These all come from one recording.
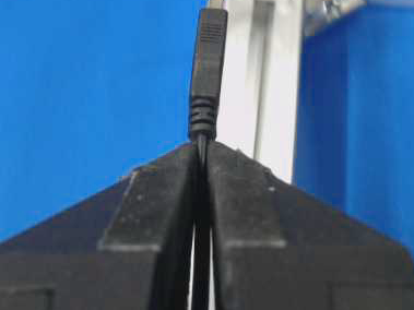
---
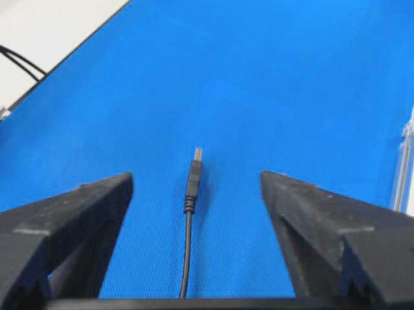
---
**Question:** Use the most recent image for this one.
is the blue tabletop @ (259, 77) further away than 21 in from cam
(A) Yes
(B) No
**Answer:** (B)

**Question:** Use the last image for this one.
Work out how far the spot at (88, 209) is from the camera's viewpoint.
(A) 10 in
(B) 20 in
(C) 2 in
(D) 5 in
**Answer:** (D)

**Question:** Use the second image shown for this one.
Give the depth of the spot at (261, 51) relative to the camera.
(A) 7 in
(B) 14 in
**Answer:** (B)

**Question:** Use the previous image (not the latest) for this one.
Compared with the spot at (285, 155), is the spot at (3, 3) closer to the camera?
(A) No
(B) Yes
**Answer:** (A)

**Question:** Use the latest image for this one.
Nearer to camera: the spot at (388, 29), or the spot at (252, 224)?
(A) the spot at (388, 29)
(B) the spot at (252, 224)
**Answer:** (B)

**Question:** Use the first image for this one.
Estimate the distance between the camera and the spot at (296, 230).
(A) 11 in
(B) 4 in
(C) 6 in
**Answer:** (B)

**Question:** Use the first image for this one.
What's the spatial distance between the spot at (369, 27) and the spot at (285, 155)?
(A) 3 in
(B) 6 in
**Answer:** (A)

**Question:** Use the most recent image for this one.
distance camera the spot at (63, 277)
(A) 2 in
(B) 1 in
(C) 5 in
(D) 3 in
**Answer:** (C)

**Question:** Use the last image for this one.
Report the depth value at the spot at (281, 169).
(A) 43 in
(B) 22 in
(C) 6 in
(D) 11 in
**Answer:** (D)

